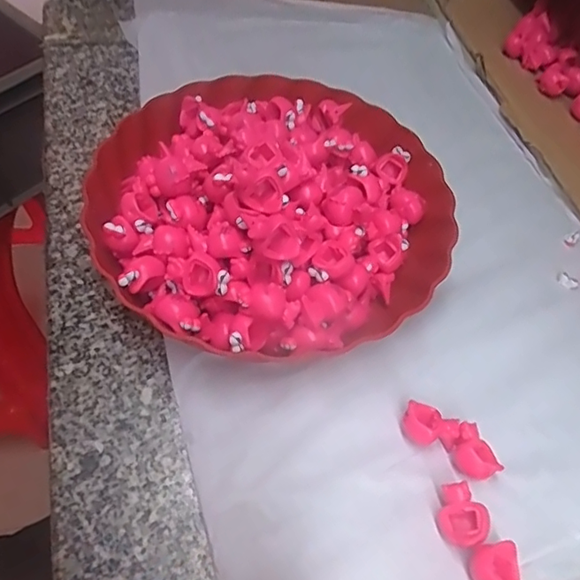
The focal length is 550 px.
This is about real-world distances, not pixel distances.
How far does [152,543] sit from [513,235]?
0.338m

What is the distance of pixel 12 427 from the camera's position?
36.95 inches

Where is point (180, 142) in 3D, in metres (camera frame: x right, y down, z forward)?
(-0.076, -0.103, 0.382)

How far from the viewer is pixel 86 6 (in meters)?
0.547

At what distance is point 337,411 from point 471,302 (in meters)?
0.130

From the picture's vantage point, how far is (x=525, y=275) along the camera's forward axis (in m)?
0.409

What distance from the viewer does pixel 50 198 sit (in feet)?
1.365

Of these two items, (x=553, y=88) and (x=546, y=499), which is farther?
(x=553, y=88)

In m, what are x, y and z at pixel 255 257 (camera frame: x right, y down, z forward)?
(-0.021, -0.019, 0.322)

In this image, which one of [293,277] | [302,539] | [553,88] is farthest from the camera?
[553,88]

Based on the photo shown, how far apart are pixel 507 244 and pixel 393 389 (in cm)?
16.4

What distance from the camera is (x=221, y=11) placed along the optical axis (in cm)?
55.5

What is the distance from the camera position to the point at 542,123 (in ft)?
1.670

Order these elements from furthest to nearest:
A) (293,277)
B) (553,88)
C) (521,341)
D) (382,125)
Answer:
1. (553,88)
2. (382,125)
3. (521,341)
4. (293,277)

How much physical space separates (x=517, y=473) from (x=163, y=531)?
0.206m

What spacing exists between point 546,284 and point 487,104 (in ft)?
0.667

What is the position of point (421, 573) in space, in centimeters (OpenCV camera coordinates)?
(6.9, 14.9, 28.7)

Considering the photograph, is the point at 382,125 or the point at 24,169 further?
the point at 24,169

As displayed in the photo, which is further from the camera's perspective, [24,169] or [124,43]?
[24,169]

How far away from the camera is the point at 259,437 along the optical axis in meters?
0.321

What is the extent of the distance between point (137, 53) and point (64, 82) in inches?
2.89

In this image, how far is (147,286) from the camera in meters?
0.329

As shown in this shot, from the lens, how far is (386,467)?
31.9 cm
